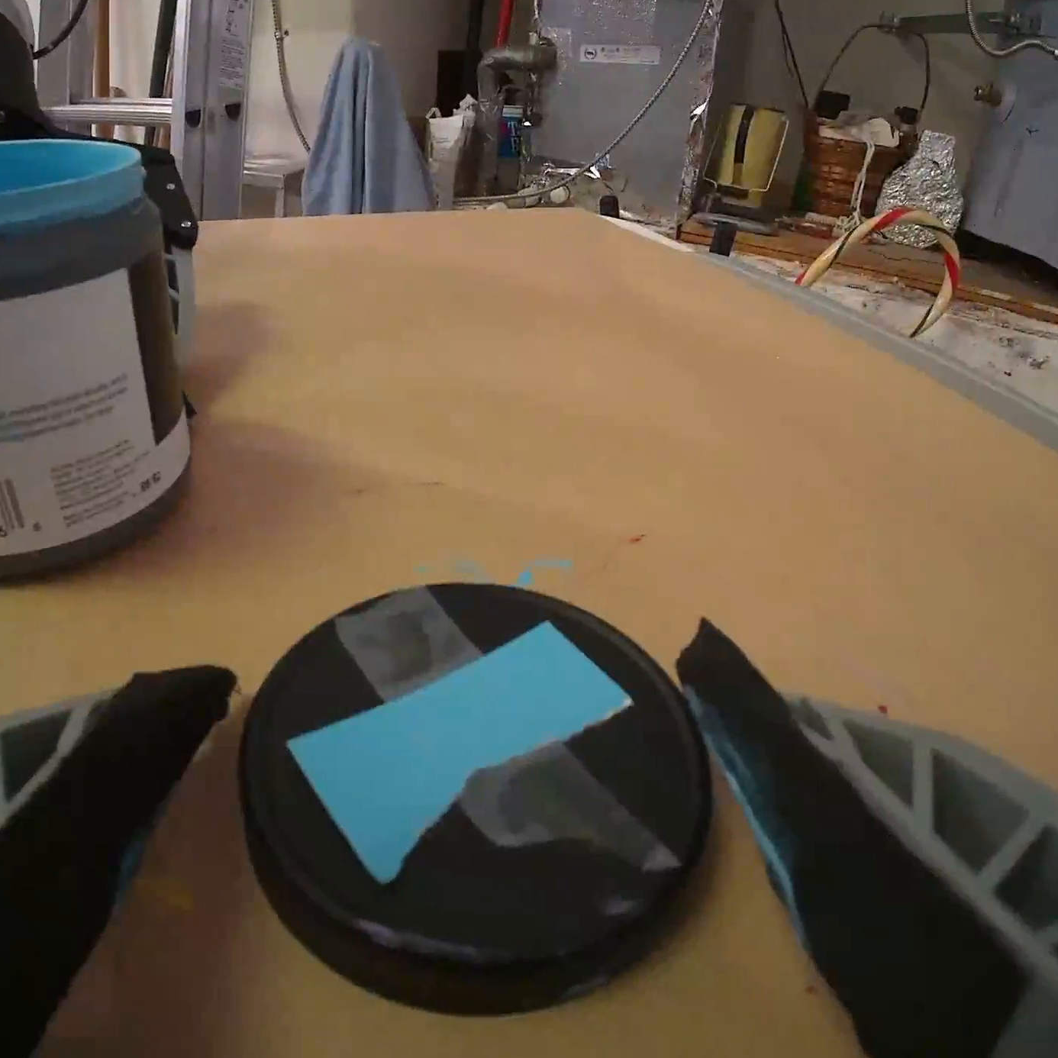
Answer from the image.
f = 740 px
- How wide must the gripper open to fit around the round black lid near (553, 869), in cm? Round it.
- 7 centimetres
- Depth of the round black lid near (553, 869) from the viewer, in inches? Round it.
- 4 inches
